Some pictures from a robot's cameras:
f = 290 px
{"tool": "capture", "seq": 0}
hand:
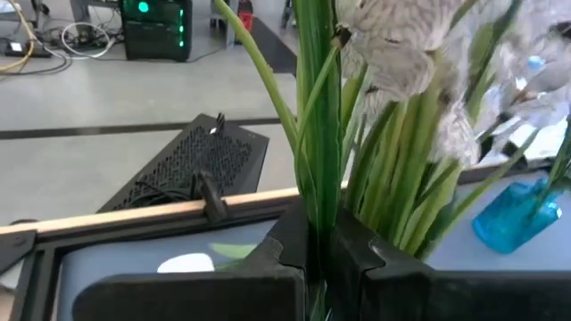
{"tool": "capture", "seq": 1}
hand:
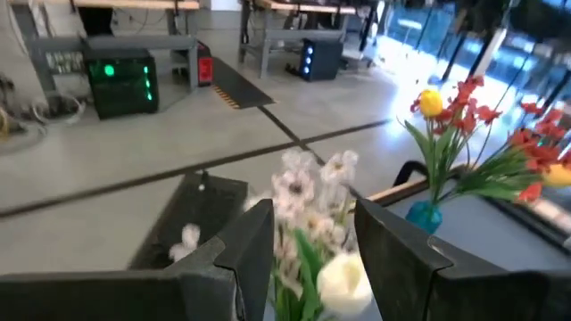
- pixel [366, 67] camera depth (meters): 4.59
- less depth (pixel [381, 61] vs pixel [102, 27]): pixel [102, 27]
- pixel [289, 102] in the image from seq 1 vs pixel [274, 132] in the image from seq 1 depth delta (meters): 0.58
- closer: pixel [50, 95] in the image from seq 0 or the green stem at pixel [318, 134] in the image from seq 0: green stem at pixel [318, 134] in the image from seq 0
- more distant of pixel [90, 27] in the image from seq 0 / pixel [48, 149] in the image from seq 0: pixel [90, 27] in the image from seq 0
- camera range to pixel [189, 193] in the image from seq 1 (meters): 1.01
